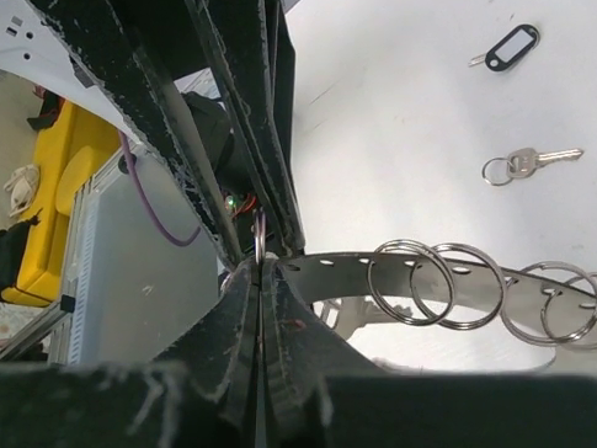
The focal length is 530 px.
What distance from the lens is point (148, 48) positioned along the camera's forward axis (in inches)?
5.56

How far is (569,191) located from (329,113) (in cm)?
28.9

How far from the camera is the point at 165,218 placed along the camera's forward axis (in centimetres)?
78.4

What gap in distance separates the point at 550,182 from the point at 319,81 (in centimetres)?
32.4

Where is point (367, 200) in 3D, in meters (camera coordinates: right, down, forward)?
(0.065, -0.023, 0.515)

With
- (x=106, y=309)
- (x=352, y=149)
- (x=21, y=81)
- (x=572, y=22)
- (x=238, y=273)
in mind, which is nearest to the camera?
(x=238, y=273)

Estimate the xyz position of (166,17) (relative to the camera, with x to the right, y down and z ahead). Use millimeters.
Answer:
(-36, -56, 142)

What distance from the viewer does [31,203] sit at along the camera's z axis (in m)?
2.650

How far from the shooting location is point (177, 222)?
29.77 inches

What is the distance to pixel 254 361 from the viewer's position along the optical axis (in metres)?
0.087

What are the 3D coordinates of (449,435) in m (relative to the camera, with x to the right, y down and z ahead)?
(0.009, 0.012, 0.032)

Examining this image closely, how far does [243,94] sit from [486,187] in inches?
13.13

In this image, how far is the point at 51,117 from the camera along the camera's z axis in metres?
3.034

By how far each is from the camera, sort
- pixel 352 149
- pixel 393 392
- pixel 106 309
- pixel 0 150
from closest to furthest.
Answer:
pixel 393 392 → pixel 352 149 → pixel 106 309 → pixel 0 150

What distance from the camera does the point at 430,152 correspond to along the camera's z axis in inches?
19.03

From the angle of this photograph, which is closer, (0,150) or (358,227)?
(358,227)

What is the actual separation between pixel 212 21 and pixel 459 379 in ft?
0.391

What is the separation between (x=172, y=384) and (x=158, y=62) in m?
0.130

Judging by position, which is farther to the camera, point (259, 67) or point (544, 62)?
point (544, 62)

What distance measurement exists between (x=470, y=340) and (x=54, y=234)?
2379 mm

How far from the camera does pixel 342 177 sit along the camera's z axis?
21.64 inches

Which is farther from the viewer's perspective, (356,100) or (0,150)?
(0,150)

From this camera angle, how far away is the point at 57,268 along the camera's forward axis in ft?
7.742
